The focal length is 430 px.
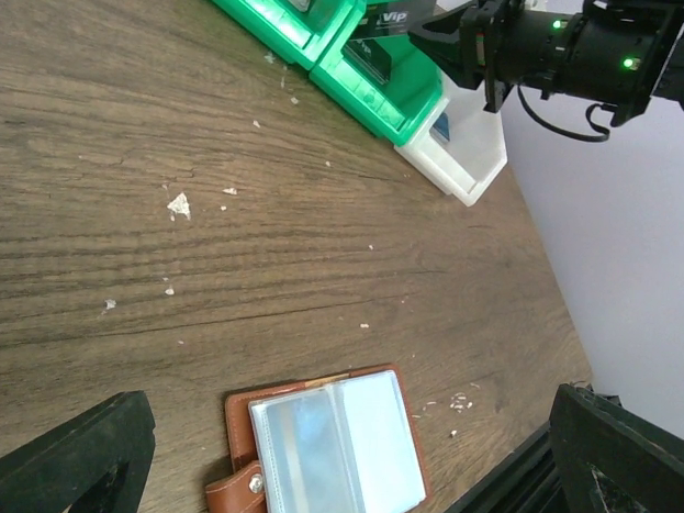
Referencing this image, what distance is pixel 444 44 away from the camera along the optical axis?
0.369 meters

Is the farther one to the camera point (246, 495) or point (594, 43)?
point (594, 43)

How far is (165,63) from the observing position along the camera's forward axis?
0.310 meters

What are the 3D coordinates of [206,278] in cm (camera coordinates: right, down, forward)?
(-8.4, 1.4, 27.1)

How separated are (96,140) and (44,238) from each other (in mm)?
70

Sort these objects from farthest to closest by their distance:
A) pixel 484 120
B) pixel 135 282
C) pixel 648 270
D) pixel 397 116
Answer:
pixel 648 270 → pixel 484 120 → pixel 397 116 → pixel 135 282

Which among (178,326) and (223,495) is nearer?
(223,495)

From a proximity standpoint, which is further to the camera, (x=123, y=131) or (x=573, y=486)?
(x=123, y=131)

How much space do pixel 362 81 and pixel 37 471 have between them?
39.8 centimetres

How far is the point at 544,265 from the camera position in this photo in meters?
0.677

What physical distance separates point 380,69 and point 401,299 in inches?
11.23

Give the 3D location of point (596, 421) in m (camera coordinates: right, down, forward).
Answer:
(0.046, 0.030, 0.076)

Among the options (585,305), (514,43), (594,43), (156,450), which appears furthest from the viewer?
(585,305)

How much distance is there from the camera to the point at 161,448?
0.713 feet

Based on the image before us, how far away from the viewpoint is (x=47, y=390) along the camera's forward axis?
7.69 inches

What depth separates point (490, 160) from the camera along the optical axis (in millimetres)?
500

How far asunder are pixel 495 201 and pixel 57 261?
0.567 meters

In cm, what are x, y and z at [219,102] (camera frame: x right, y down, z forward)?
(-9.5, -11.8, 33.2)

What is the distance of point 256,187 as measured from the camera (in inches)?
12.83

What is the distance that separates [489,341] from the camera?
0.476m

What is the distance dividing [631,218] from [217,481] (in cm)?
70.3

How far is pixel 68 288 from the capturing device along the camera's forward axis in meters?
0.216

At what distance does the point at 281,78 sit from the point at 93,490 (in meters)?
0.377
